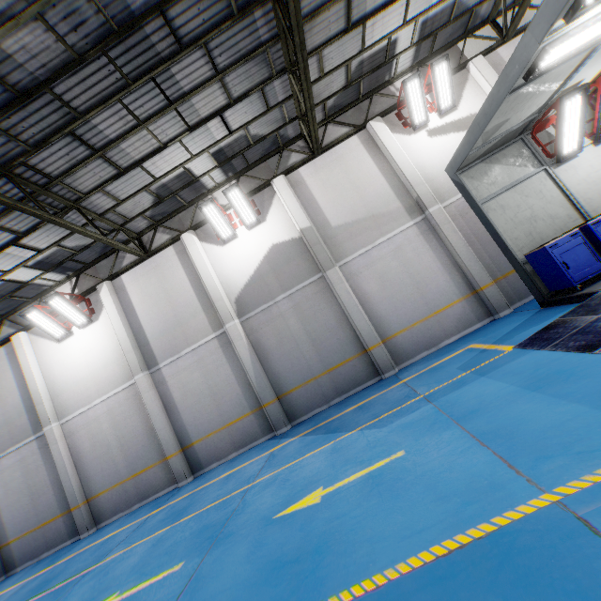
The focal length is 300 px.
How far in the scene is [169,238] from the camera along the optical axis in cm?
1171

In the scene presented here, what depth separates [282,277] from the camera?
35.4ft

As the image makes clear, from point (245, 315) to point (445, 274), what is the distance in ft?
22.9

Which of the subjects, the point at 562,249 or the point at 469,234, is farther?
the point at 469,234

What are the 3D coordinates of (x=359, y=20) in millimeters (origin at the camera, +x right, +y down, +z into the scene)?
(1631, -7790, 8352)

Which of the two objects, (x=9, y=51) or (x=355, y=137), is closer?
(x=9, y=51)

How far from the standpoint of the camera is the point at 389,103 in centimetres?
1101

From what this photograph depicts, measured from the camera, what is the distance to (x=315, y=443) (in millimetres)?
6773

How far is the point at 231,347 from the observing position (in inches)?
424

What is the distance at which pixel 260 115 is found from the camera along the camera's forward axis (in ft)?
31.4

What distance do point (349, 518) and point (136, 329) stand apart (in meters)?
10.6

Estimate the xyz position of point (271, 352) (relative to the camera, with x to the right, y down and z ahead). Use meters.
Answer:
(-1.00, 1.83, 10.52)

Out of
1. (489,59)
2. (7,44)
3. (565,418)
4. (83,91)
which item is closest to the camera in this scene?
(565,418)

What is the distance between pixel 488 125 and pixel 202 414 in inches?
459

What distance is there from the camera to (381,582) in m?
2.29

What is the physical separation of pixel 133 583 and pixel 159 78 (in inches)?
395

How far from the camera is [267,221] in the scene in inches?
438

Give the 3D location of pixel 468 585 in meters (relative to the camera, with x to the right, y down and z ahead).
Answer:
(1.07, 1.83, 1.92)

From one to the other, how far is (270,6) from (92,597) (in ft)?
40.1

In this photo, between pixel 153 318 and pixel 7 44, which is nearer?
pixel 7 44

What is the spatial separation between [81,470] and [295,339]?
367 inches

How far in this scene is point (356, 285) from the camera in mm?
10352

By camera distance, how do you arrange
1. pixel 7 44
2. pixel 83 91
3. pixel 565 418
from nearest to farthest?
pixel 565 418 → pixel 7 44 → pixel 83 91
